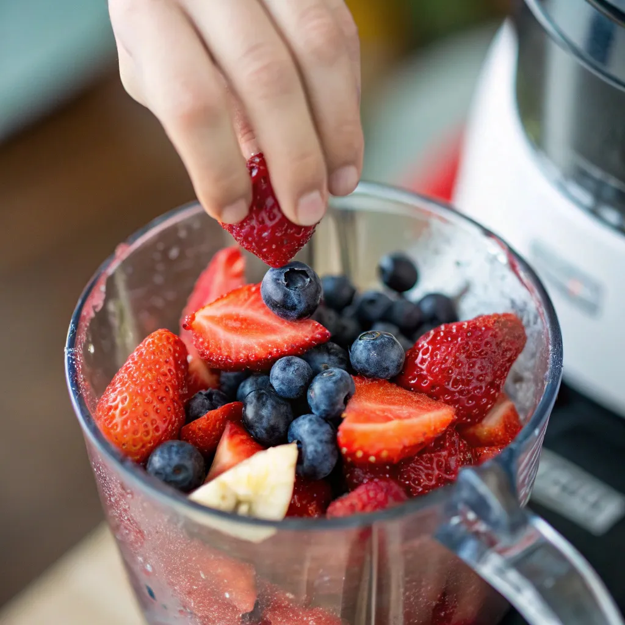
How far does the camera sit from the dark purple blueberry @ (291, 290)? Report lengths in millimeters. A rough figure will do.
Close to 323 mm.
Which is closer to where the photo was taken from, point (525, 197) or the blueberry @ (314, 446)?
The blueberry @ (314, 446) is in front.
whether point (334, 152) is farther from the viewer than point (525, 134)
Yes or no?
No.
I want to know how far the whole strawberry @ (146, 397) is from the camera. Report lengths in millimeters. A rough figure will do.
The whole strawberry @ (146, 397) sits about 317 mm away.
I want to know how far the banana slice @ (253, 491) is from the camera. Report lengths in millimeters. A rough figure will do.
294 mm.
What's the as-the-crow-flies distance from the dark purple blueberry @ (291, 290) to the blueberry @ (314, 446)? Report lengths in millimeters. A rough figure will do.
Around 46 mm.
